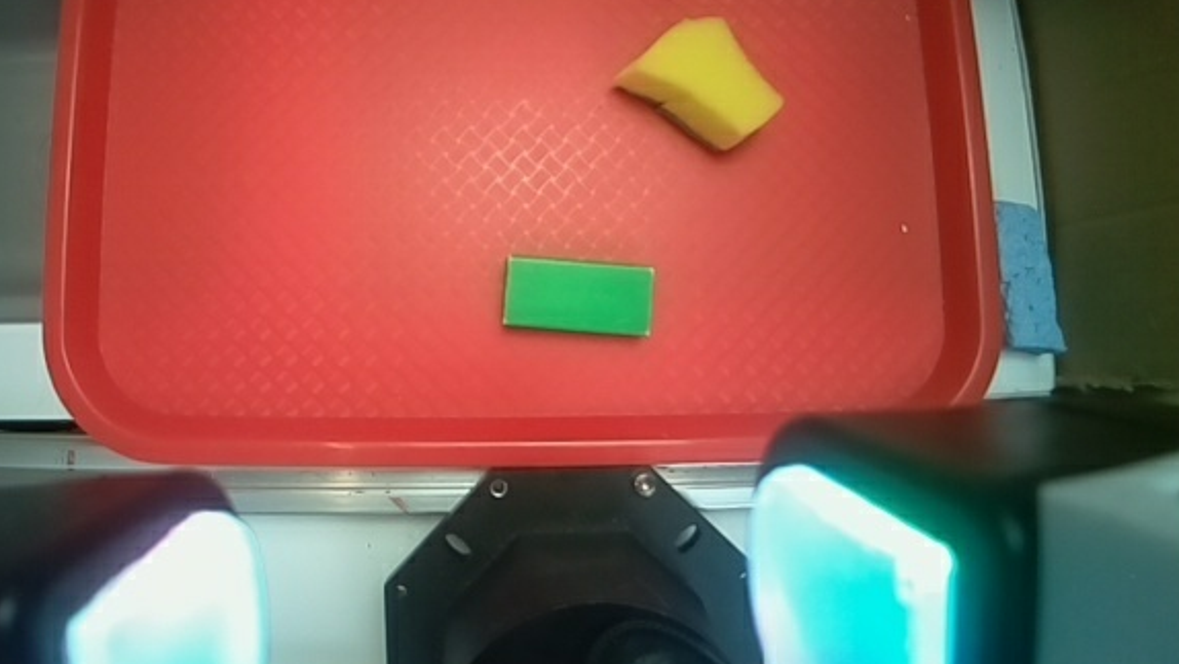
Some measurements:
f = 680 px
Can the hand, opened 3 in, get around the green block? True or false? True.
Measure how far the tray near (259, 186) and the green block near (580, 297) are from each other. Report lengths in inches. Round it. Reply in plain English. Measured point to point, the tray and the green block are 6 in apart.
